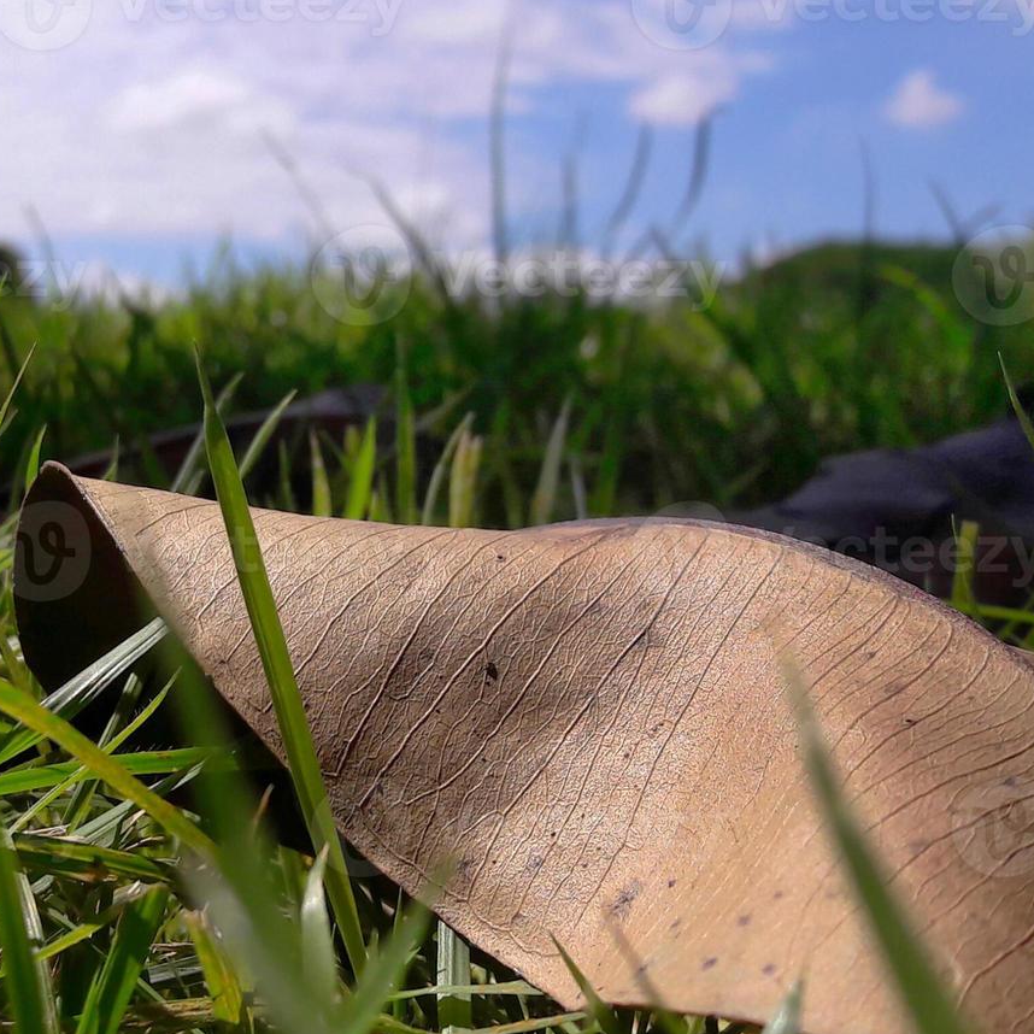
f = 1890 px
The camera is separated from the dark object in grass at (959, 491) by 271 millimeters.
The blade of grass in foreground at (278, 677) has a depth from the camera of 164 millimeters.
